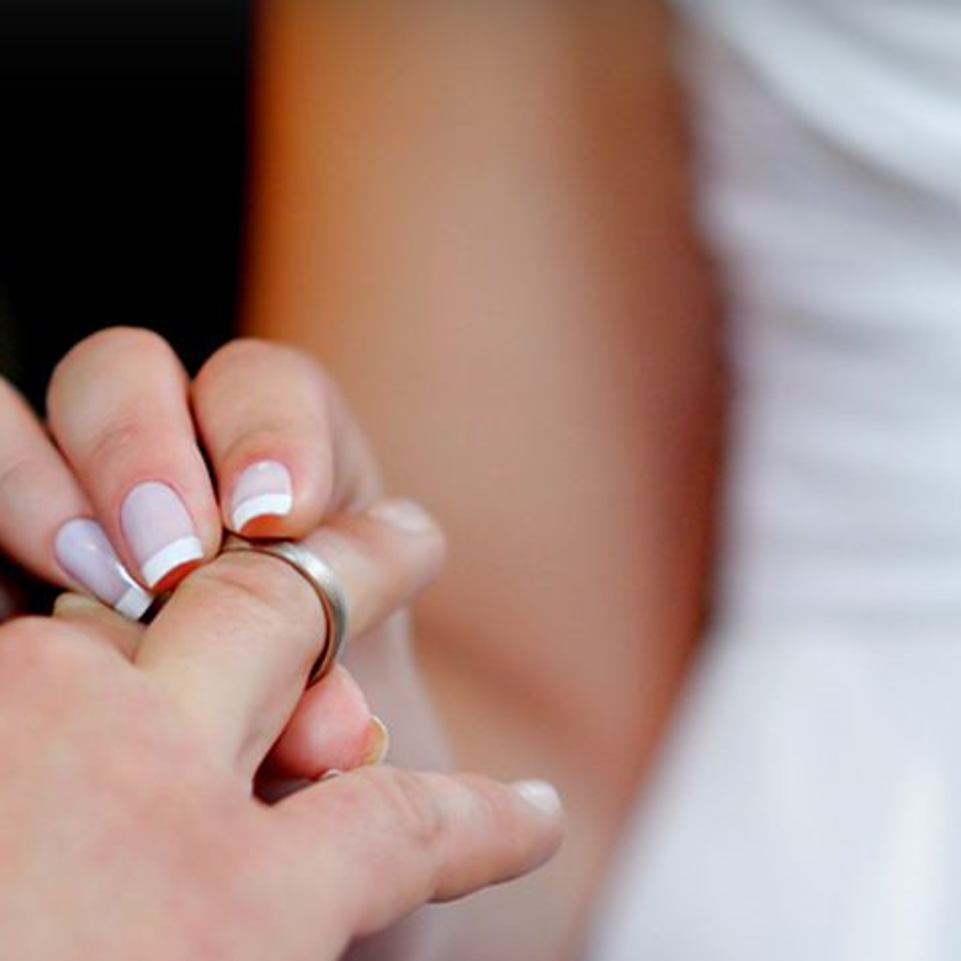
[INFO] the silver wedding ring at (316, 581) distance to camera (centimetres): 43.1
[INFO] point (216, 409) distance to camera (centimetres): 46.3
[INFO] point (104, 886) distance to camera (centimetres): 36.2
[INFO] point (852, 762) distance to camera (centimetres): 62.2
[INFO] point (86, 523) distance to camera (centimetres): 44.8
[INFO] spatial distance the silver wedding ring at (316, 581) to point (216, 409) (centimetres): 4.8
